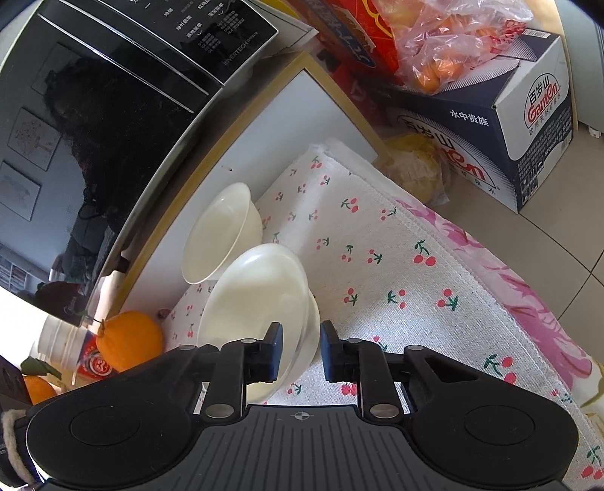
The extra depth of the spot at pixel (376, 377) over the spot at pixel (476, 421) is 24 mm.
